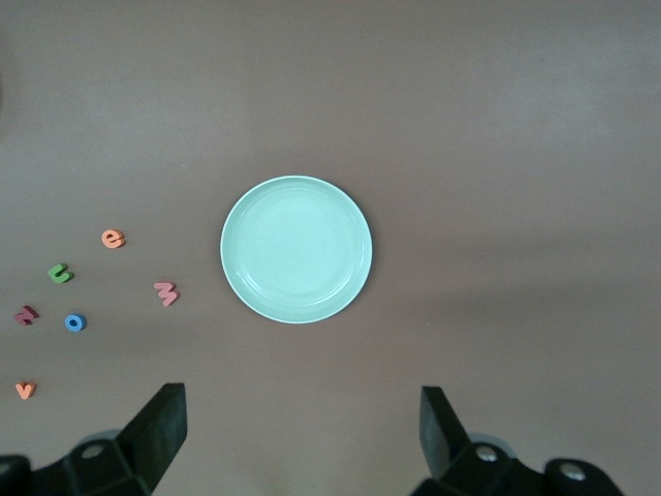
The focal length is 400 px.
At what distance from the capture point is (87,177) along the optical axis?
20.99 inches

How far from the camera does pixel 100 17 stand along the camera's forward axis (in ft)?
1.616

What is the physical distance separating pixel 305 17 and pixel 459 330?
0.462m

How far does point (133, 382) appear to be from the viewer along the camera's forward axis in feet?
1.948

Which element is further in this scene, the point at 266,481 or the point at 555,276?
the point at 266,481

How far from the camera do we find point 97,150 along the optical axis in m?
0.526

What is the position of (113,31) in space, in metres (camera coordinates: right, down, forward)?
(-0.276, -0.273, 0.496)

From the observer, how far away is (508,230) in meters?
0.540

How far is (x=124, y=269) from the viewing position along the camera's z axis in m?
0.558

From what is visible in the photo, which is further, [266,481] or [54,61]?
[266,481]

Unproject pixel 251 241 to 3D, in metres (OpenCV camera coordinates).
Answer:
(-0.110, -0.011, 0.542)

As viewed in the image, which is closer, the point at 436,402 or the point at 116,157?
the point at 436,402

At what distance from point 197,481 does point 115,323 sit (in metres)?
0.282

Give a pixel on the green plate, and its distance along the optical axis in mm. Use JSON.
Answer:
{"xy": [296, 249], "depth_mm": 545}

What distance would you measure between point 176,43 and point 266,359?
43.8 cm

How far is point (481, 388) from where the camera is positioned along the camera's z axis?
0.586 m

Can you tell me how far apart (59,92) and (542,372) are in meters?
0.766

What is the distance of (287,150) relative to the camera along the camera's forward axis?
52.3cm
